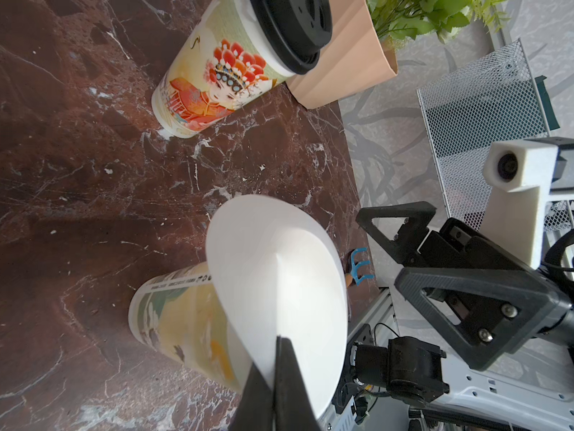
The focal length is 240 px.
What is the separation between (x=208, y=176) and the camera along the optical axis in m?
0.30

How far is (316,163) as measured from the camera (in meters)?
0.55

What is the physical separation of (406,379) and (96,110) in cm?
52.6

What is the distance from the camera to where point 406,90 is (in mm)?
697

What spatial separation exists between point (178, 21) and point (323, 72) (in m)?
0.25

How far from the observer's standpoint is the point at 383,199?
748mm

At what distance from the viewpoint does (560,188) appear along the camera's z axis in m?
0.18

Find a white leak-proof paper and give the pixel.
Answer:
[278,276]

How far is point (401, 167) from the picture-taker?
2.345 feet

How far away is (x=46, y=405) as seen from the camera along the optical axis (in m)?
0.16

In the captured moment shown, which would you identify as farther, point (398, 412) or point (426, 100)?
point (398, 412)

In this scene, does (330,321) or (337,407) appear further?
(337,407)

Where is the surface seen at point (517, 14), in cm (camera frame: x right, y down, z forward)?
(50.5, -41.5, 55.9)

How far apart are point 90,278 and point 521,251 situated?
0.34 m

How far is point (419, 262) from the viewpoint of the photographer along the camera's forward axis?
258 mm

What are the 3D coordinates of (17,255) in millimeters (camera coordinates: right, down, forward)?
(-190, 26, 159)

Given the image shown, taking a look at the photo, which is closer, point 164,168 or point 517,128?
point 164,168

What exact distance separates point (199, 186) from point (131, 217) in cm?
8.6
